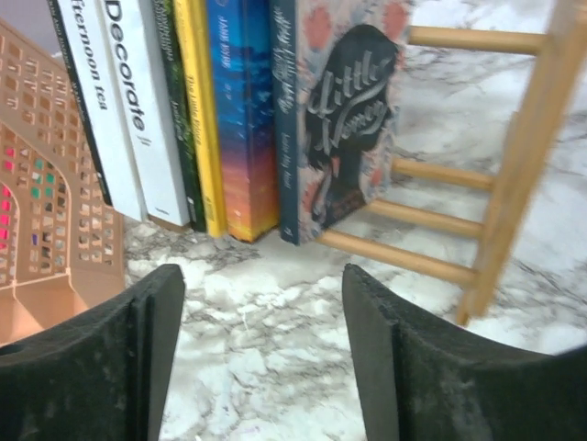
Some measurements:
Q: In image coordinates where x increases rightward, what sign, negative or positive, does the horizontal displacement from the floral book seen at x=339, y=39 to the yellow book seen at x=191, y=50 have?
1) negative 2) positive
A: 1
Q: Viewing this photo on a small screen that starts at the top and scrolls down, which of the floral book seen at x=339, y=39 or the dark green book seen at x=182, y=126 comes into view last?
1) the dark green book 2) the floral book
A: 1
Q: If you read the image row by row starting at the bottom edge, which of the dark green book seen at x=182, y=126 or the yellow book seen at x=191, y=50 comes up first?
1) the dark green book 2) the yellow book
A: 1
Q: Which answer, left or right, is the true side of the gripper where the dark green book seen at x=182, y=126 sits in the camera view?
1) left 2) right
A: 1
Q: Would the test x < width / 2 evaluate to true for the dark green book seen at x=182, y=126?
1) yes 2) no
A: 1
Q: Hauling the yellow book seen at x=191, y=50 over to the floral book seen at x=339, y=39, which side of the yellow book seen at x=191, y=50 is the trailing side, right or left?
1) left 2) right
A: 1
